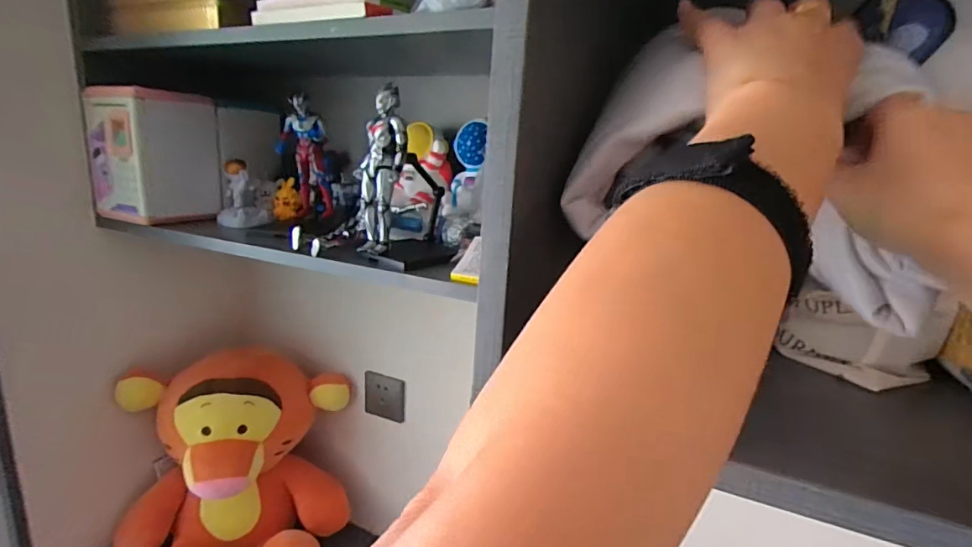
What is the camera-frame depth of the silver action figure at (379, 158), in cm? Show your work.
Edge pixels: (395, 85), (369, 252)
Actual size across the line of sight ≈ 19.8 cm
Apparent size = sqrt((395 - 369)^2 + (252 - 85)^2) = 169 px
Focal length ≈ 480 px
Distance = focal length * actual size / apparent size = 480 * 19.8 / 169 = 56.2 cm
